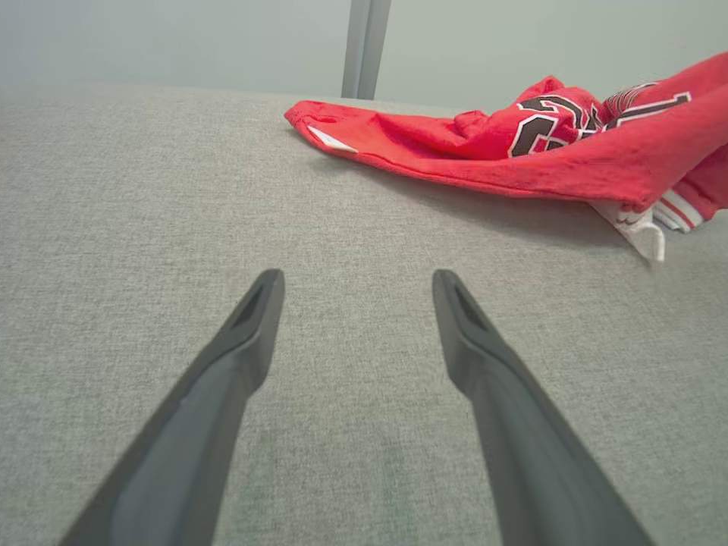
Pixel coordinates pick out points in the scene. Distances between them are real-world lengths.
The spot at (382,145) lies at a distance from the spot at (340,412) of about 206 mm.
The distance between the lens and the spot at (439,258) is 222 mm.
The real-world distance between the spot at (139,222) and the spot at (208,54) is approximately 560 mm.
